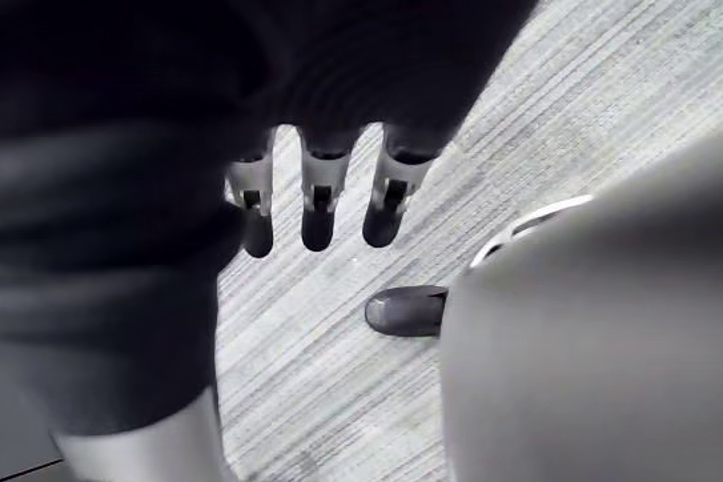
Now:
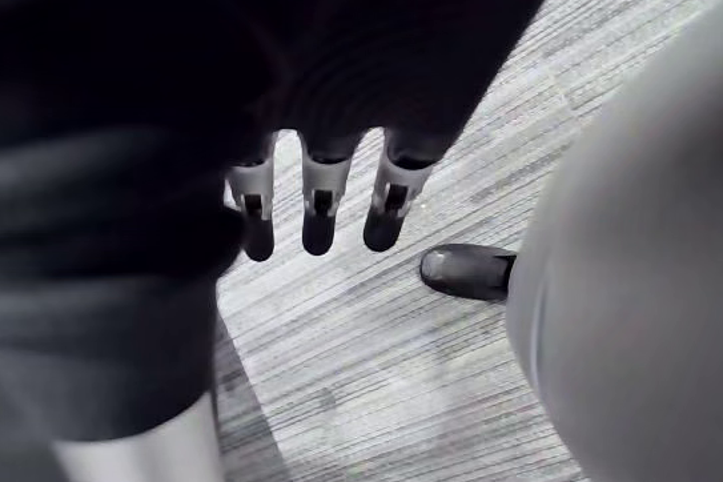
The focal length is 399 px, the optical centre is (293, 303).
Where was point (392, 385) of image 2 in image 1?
[366, 435]
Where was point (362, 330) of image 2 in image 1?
[327, 386]
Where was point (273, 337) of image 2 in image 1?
[243, 411]
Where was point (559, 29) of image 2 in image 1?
hidden
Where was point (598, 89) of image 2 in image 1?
[481, 131]
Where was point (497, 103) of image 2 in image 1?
hidden
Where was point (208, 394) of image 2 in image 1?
on the gripper
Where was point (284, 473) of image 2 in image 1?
out of view
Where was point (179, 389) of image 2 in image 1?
on the gripper
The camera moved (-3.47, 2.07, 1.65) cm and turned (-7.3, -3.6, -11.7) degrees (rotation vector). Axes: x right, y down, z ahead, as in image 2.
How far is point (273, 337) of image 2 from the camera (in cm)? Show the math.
Same point in image 1: (243, 411)
Lens distortion: small
With the camera's turn undone = (243, 411) rotated by (7.3, 3.6, 11.7) degrees = (254, 348)
Shift in x = 254 - 273 = -19 px
Pixels from centre = 254 - 293 = -39 px
Depth = (focal length * move right - pixels from centre * move ahead) / shift = (399 * (-3.47) - (-39) * 1.65) / (-19) = (-1384.53 - (-64.35)) / (-19) = -1320.18 / (-19) = 69.5 cm
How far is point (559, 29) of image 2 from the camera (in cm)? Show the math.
Same point in image 1: hidden, so can't triangulate
Depth by eye ≈ 51.4 cm
